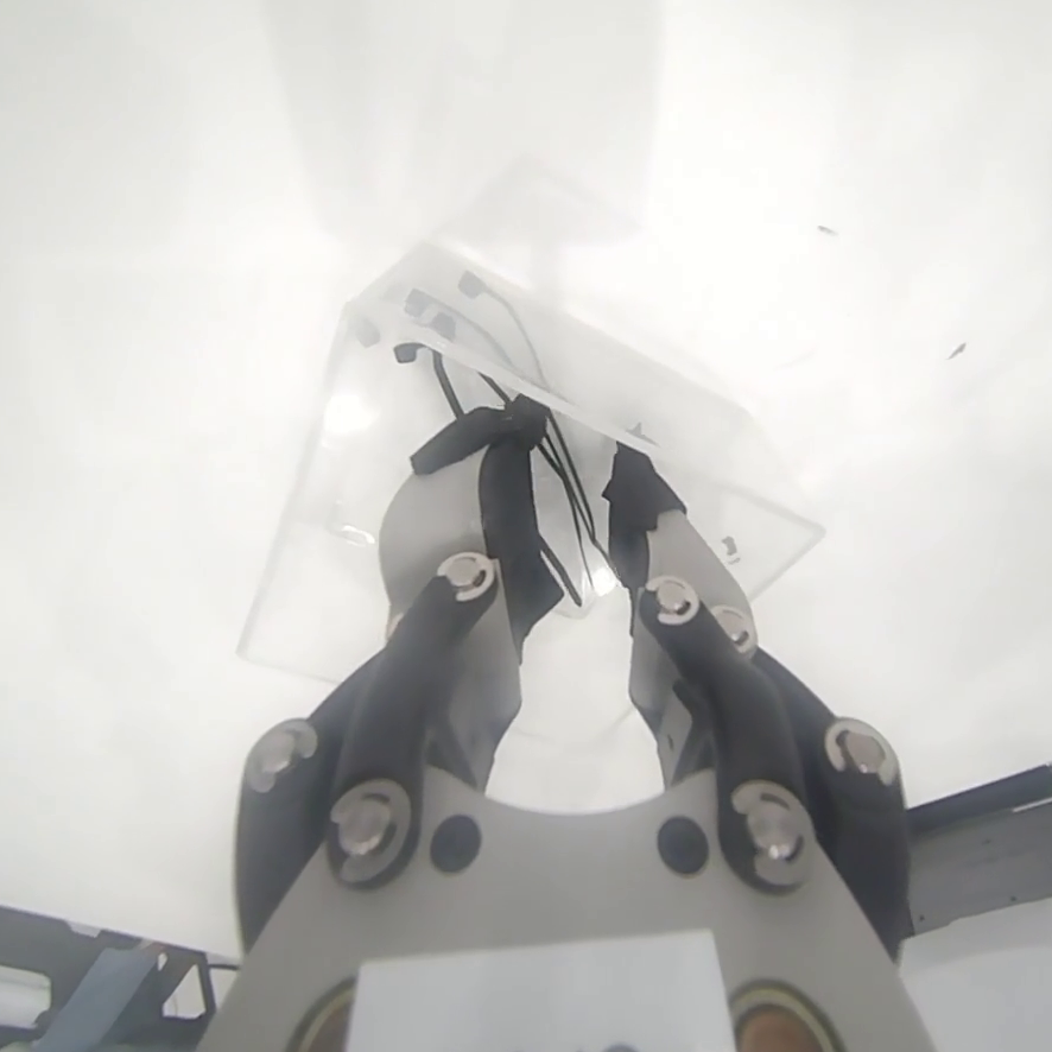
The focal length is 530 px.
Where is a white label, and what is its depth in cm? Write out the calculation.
Position in the image: (614, 1019)
Edges: (353, 1015), (728, 1015)
Apparent size = 728 − 353 = 375 px
True size ≈ 3.4 cm
Depth = focal length × true size / apparent size = 530 × 3.4 / 375 = 4.8 cm
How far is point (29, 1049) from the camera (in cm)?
176.6
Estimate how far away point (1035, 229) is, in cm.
11.3
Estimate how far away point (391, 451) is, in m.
0.142
